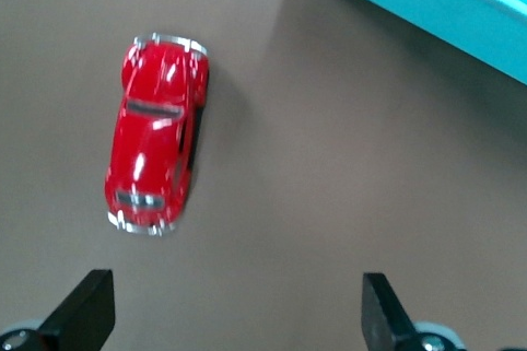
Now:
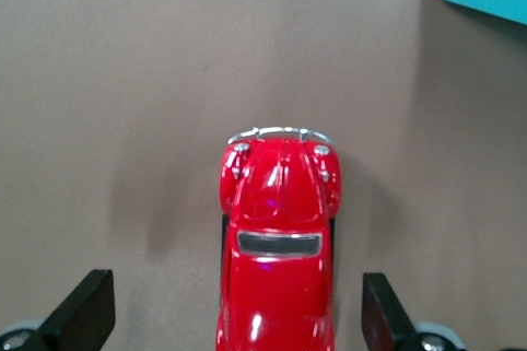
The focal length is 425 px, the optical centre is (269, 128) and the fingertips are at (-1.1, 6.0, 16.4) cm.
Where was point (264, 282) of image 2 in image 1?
[140, 132]
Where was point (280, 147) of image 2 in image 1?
[167, 48]
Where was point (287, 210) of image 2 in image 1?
[162, 89]
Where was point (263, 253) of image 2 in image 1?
[142, 114]
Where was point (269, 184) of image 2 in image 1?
[154, 71]
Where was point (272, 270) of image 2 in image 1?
[146, 124]
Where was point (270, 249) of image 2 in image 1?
[147, 112]
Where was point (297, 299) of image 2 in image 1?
[159, 147]
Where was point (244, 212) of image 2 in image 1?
[133, 88]
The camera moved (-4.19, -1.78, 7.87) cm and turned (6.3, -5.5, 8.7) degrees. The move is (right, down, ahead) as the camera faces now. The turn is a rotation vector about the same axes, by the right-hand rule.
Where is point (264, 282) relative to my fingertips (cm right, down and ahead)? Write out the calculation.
In image 1: (140, 132)
Lens distortion: small
Without the rotation = (140, 132) rotated by (-6.3, 5.5, -8.7) degrees = (188, 194)
Shift in y = 194 - 282 = -88 px
Pixels from centre = 194 - 128 = 66 px
Depth = (focal length * move down - pixels from centre * move ahead) / shift = (425 * (-1.78) - 66 * 7.87) / (-88) = (-756.5 - 519.42) / (-88) = -1275.92 / (-88) = 14.5 cm
Right of the camera = (x - centre x) * depth / focal length = (264 - 269) * 14.5 / 425 = -0.2 cm
Down from the camera = (y - centre y) * depth / focal length = (282 - 128) * 14.5 / 425 = 5.3 cm
From the fingertips = (right, down, depth) - fingertips = (-0.2, 5.3, 14.5) - (-1.1, 6.0, 16.4) = (0.9, -0.7, -1.9) cm
Would closing now pinch that exact spot? yes
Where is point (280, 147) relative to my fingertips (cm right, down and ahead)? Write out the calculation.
In image 1: (167, 48)
Lens distortion: small
Without the rotation = (167, 48) rotated by (-6.3, 5.5, -8.7) degrees = (203, 109)
Shift in x = 203 - 280 = -77 px
Pixels from centre = 203 - 269 = -66 px
Depth = (focal length * move right - pixels from centre * move ahead) / shift = (425 * (-4.19) - (-66) * 7.87) / (-77) = (-1780.75 - (-519.42)) / (-77) = -1261.33 / (-77) = 16.4 cm
Right of the camera = (x - centre x) * depth / focal length = (280 - 269) * 16.4 / 425 = 0.4 cm
Down from the camera = (y - centre y) * depth / focal length = (147 - 128) * 16.4 / 425 = 0.7 cm
From the fingertips = (right, down, depth) - fingertips = (0.4, 0.7, 16.4) - (-1.1, 6.0, 16.4) = (1.5, -5.3, 0.0) cm
Would closing now pinch that exact spot? no
